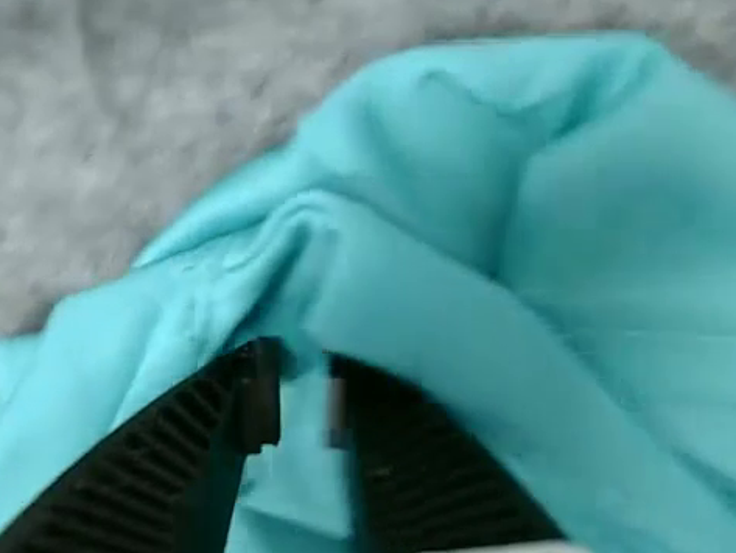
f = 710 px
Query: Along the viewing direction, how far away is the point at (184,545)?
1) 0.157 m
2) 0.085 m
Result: 2
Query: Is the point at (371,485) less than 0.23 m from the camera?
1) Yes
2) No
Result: 1
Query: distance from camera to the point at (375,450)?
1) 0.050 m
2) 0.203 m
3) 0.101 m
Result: 3
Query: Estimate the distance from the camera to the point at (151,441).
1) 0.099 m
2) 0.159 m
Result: 1
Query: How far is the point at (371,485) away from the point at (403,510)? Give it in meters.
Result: 0.006 m
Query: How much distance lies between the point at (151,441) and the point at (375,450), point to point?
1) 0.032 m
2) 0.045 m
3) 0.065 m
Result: 1
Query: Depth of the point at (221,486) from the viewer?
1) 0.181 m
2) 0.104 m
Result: 2
